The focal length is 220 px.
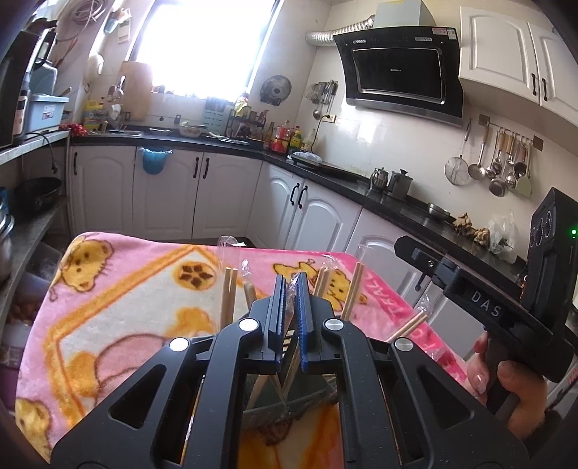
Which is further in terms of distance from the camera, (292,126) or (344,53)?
(292,126)

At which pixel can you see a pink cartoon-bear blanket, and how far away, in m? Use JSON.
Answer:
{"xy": [119, 289], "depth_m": 0.303}

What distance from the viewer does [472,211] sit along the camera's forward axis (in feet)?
2.953

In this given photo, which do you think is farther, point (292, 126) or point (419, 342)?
point (292, 126)

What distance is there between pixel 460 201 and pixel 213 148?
1.459 metres

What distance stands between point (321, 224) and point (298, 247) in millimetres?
216

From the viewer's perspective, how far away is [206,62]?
4.504 feet

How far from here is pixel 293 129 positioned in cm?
179.7

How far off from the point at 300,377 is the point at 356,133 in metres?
1.653

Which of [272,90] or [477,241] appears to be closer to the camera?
[477,241]

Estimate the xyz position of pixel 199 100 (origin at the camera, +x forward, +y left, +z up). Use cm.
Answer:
(146.6, 71.4, 104.5)

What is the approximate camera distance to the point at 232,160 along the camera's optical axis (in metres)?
1.321

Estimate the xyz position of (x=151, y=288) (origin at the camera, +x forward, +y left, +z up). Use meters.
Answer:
(0.338, 0.248, -0.105)

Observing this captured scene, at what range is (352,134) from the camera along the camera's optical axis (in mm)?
1533

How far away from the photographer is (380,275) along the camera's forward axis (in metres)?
0.814

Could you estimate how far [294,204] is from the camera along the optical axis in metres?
1.216

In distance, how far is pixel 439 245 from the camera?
61.5 centimetres

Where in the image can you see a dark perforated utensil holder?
(289, 393)

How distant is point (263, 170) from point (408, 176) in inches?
36.39
